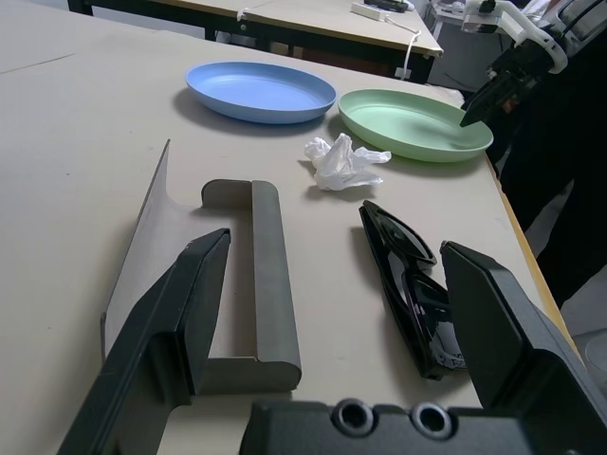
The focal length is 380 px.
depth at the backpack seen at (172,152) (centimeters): no backpack in this image
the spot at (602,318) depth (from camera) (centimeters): 122.9
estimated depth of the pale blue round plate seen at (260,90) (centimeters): 51.0
